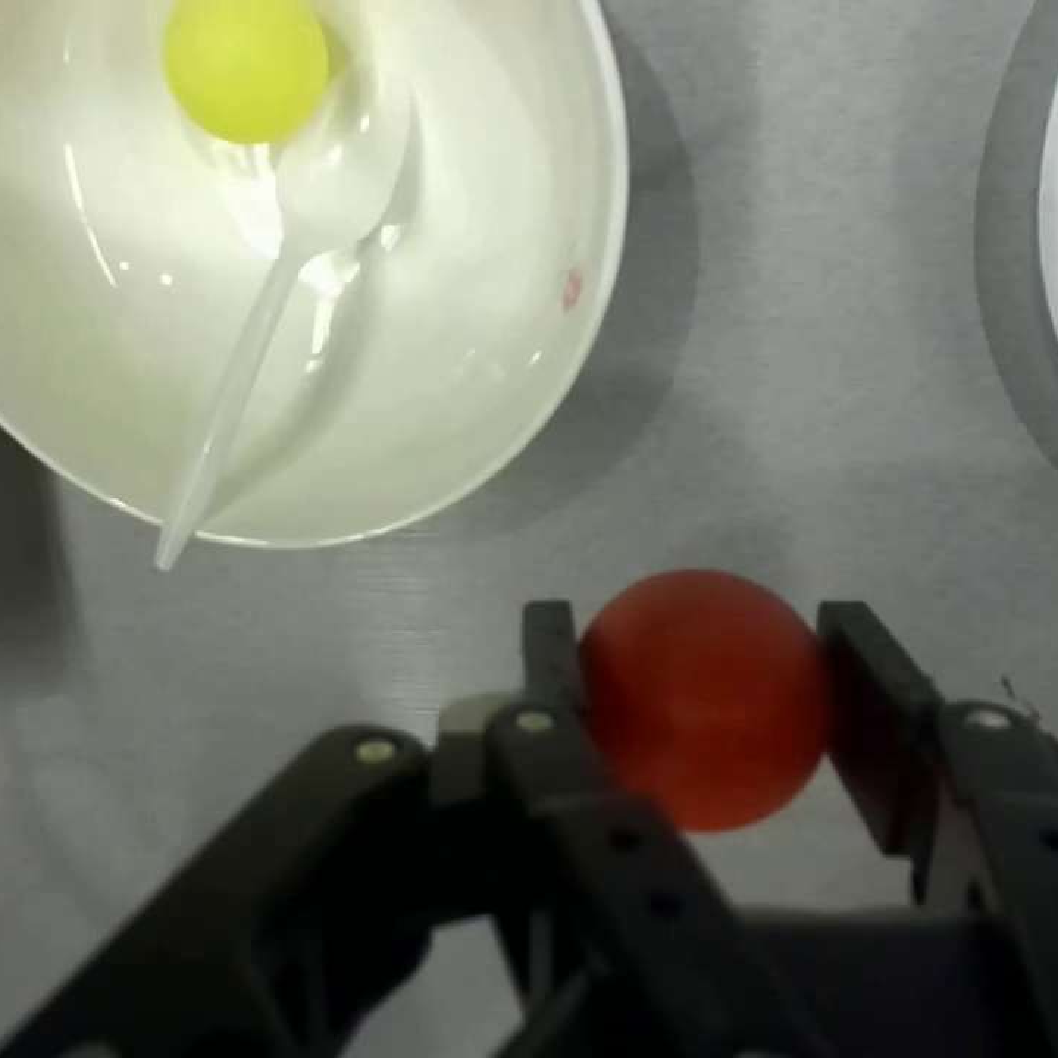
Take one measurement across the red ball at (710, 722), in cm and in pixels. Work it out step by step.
Actual size: about 3.9 cm
Edges: (692, 571), (723, 829)
Size in pixels = sqrt((723 - 692)^2 + (829 - 571)^2) = 260 px
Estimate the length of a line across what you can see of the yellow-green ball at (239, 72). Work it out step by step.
Actual size: about 3.9 cm
Edges: (165, 72), (326, 72)
Size in pixels = 326 - 165 = 161 px
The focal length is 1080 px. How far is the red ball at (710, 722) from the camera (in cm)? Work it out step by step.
Distance from the camera = focal length * actual size / size in pixels = 1080 * 3.9 / 260 = 16.2 cm
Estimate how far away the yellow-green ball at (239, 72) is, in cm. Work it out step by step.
Distance from the camera = focal length * actual size / size in pixels = 1080 * 3.9 / 161 = 26.2 cm
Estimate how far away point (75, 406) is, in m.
0.28
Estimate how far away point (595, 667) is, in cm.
15.9
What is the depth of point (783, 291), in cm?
29.6
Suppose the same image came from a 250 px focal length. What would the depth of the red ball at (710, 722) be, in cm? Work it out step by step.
Distance from the camera = focal length * actual size / size in pixels = 250 * 3.9 / 260 = 3.8 cm
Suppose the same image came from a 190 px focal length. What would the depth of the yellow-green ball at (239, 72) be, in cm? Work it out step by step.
Distance from the camera = focal length * actual size / size in pixels = 190 * 3.9 / 161 = 4.6 cm
